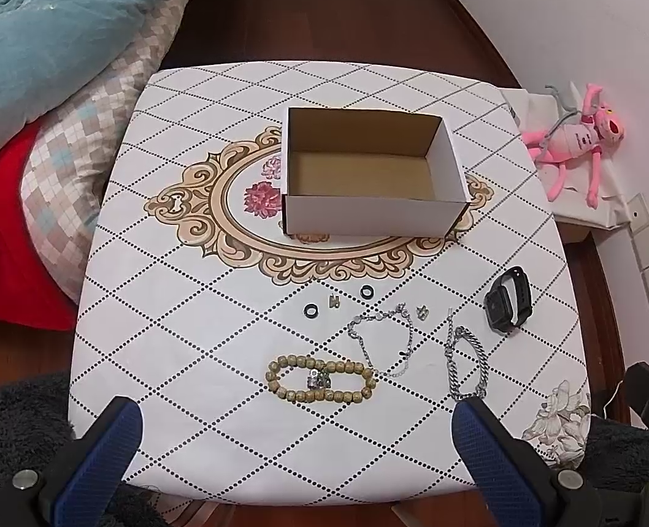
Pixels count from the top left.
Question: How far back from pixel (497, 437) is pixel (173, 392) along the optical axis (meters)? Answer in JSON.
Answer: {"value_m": 0.230}

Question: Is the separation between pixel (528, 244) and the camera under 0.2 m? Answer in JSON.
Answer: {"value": false}

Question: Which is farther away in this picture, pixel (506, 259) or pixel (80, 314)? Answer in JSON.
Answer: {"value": "pixel (506, 259)"}

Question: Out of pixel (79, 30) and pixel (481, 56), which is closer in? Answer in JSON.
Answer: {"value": "pixel (79, 30)"}

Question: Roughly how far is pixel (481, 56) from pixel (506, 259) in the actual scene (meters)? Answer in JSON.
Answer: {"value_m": 1.369}

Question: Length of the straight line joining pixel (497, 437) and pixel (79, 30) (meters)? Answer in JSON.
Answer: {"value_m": 0.625}

